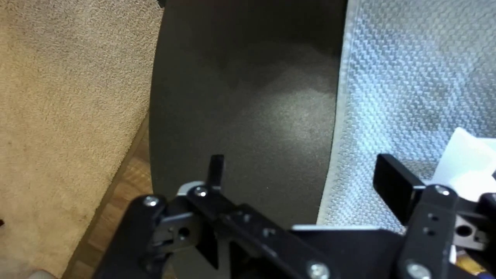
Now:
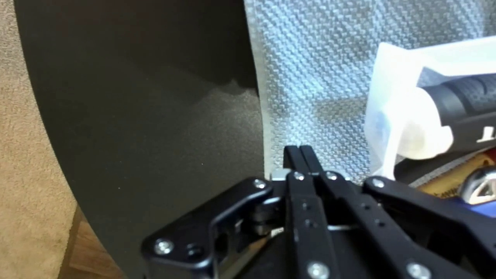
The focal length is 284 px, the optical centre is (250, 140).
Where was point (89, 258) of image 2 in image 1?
[107, 239]
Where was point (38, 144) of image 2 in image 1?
[88, 125]
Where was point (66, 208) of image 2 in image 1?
[98, 188]
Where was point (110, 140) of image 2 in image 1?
[197, 153]
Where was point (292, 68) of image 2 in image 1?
[368, 126]
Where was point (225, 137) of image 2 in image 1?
[294, 170]
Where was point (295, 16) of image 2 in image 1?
[380, 84]
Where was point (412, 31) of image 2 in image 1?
[481, 114]
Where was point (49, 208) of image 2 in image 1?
[83, 185]
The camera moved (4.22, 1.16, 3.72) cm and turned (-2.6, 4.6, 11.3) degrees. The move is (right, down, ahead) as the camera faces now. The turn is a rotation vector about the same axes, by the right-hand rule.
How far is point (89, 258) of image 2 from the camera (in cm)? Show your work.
In image 1: (107, 239)
Lens distortion: small
Without the rotation = (107, 239) rotated by (2.6, -4.6, -11.3) degrees = (102, 257)
Shift in x = 102 - 89 = 13 px
Pixels from centre = 102 - 250 = -148 px
Depth = (focal length * move right - pixels from centre * move ahead) / shift = (284 * 4.22 - (-148) * 3.72) / 13 = (1198.48 - (-550.56)) / 13 = 1749.04 / 13 = 134.5 cm
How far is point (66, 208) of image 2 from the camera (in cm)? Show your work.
In image 1: (98, 188)
Lens distortion: small
Without the rotation = (98, 188) rotated by (2.6, -4.6, -11.3) degrees = (81, 209)
Shift in x = 81 - 66 = 15 px
Pixels from centre = 81 - 250 = -169 px
Depth = (focal length * move right - pixels from centre * move ahead) / shift = (284 * 4.22 - (-169) * 3.72) / 15 = (1198.48 - (-628.68)) / 15 = 1827.16 / 15 = 121.8 cm
